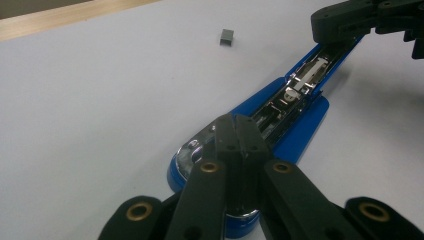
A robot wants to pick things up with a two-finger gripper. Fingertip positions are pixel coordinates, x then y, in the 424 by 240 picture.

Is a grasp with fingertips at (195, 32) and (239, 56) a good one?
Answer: No

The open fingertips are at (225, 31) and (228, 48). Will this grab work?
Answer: Yes

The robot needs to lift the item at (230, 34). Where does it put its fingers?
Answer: [[211, 37], [241, 41]]

